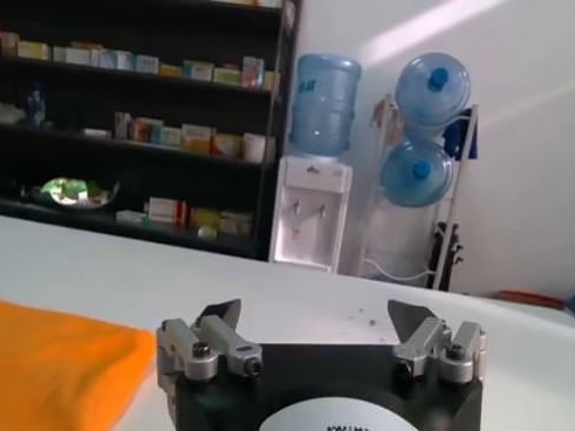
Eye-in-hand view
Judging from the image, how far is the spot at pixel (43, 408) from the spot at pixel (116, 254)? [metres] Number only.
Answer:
0.35
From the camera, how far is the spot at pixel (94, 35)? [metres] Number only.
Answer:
1.94
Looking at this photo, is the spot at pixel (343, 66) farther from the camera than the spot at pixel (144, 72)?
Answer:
No
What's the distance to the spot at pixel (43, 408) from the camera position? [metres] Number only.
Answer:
0.31
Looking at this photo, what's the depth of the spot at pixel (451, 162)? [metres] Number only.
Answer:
1.50
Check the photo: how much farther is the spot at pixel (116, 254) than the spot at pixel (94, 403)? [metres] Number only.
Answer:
0.32
